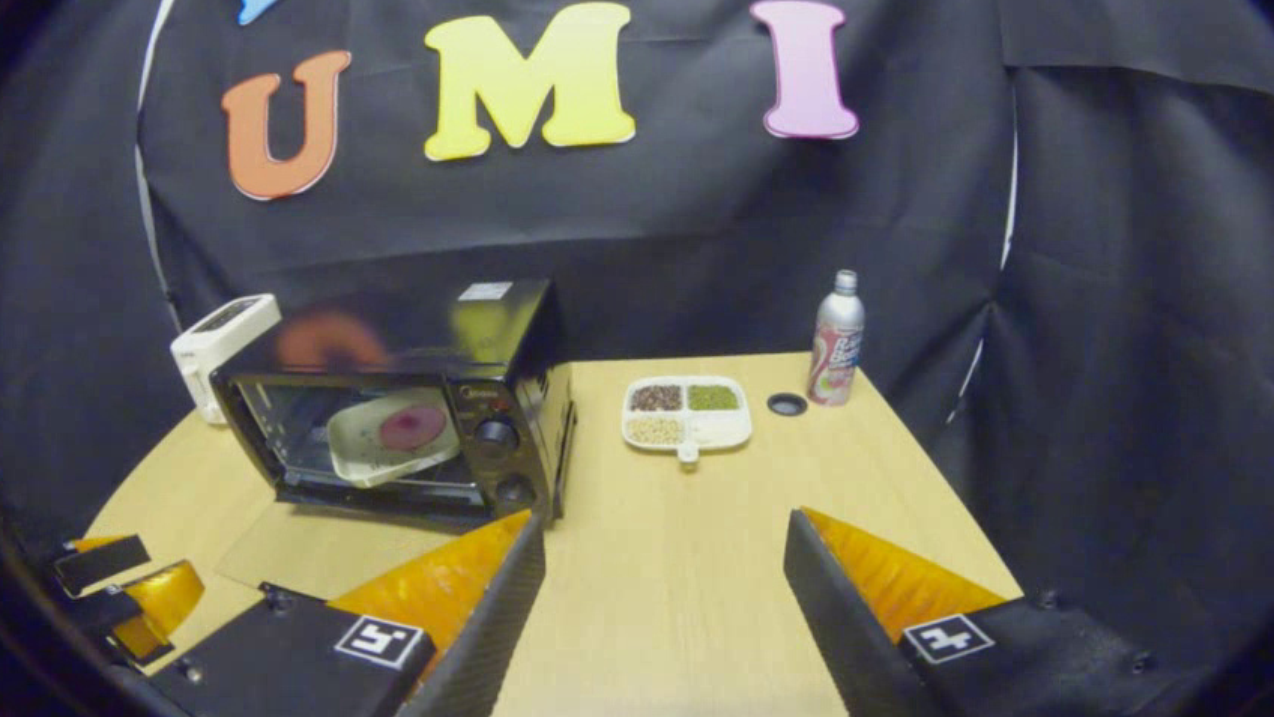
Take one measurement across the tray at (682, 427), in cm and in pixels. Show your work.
Actual span ~ 15.7 cm
Opposite edges: (621, 420), (750, 420)
Apparent span = 750 - 621 = 129 px
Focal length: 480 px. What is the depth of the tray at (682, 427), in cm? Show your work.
Depth = focal length * actual span / apparent span = 480 * 15.7 / 129 = 58.4 cm
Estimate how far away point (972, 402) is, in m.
0.854
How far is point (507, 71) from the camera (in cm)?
63.2
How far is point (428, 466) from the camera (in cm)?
41.4
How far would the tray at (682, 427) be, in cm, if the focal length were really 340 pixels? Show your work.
Depth = focal length * actual span / apparent span = 340 * 15.7 / 129 = 41.4 cm
